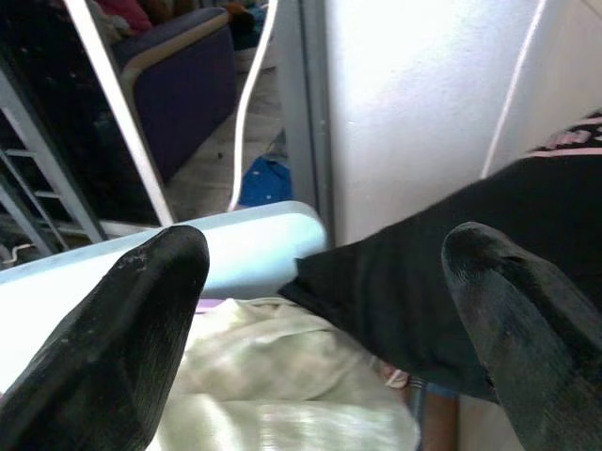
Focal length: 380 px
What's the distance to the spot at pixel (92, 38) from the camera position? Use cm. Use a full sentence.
The depth of the spot at pixel (92, 38) is 80.8 cm.
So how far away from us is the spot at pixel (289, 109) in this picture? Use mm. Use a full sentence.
Looking through the camera, the spot at pixel (289, 109) is about 652 mm away.
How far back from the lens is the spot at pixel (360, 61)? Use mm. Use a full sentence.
In camera coordinates, the spot at pixel (360, 61) has a depth of 620 mm.
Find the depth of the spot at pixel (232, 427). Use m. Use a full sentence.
In this image, the depth of the spot at pixel (232, 427) is roughly 0.197 m.
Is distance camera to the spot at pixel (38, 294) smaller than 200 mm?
no
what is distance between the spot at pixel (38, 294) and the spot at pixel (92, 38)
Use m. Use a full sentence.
The distance from the spot at pixel (38, 294) to the spot at pixel (92, 38) is 0.686 m.
